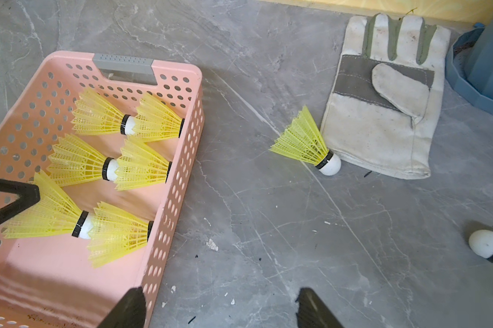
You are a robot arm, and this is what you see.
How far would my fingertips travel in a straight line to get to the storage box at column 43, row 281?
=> ~29.0 cm
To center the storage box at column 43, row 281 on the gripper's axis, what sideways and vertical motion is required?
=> left 20.0 cm / down 15.9 cm
